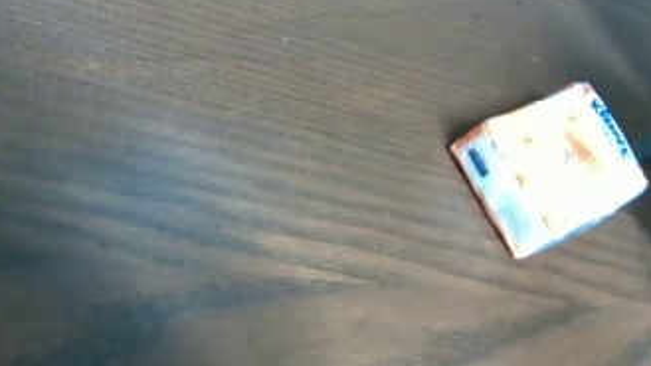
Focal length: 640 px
Operator: Straight-line distance, the surface at x=398, y=80 to the surface at x=580, y=101?
Robot: 7.2 cm
Operator: Camera distance of the surface at x=131, y=303?
Robot: 17.7 cm
Operator: For this image, is the camera closer to the surface at x=398, y=80 or not, when compared with the surface at x=28, y=93? Answer yes or no.
Robot: no
Operator: So how far away from us is the surface at x=183, y=155 in this picture?
Robot: 20.5 cm
Operator: Is the surface at x=523, y=349 more in the foreground than the surface at x=139, y=151? Answer yes or no.
Robot: no
Operator: Estimate how far from the lens the surface at x=580, y=101 is.
Robot: 26.6 cm
